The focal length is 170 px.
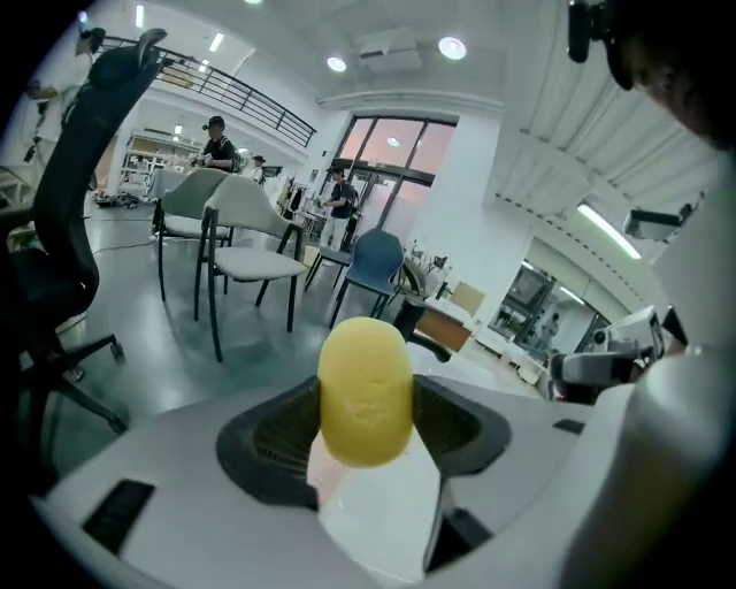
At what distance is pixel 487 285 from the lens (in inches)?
118.93

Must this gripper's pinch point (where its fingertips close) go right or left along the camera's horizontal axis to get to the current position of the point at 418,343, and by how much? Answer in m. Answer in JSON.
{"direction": "right", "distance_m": 0.084}

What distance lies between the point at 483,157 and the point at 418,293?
3558 mm

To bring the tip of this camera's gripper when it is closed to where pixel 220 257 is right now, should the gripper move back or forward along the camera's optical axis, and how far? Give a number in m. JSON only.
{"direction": "forward", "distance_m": 0.468}

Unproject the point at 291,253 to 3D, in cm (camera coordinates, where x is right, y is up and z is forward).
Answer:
(-124.6, 65.0, 273.5)

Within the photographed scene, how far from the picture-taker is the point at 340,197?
2.346 meters

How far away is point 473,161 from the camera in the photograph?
2.751 m

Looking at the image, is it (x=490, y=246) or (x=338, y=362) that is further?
(x=490, y=246)

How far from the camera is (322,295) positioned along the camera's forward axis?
1.764m

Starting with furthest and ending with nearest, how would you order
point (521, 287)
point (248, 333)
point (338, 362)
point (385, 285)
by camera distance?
point (521, 287)
point (385, 285)
point (248, 333)
point (338, 362)

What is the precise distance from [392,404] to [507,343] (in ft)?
13.840

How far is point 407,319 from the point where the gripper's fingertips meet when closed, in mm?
181

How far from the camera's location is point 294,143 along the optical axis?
4102 mm

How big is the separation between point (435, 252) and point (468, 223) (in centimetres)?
89.9

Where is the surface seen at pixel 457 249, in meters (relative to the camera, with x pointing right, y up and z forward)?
(1.836, 0.874, 3.199)

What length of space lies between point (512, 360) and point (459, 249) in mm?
2429

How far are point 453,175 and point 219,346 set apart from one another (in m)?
4.361

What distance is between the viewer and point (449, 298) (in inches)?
132.99

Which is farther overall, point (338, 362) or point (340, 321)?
point (340, 321)

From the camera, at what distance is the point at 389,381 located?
82 mm

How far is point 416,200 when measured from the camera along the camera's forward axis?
377.0cm

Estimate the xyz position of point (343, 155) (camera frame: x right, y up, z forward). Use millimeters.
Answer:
(-682, 4123, 4405)

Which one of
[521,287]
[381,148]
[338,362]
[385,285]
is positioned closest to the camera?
[338,362]

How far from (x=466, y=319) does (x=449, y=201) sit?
2.945m

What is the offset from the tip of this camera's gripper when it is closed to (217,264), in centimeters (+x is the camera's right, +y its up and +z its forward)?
(-56.8, 16.1, 42.5)

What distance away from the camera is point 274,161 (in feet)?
14.986

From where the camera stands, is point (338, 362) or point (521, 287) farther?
point (521, 287)
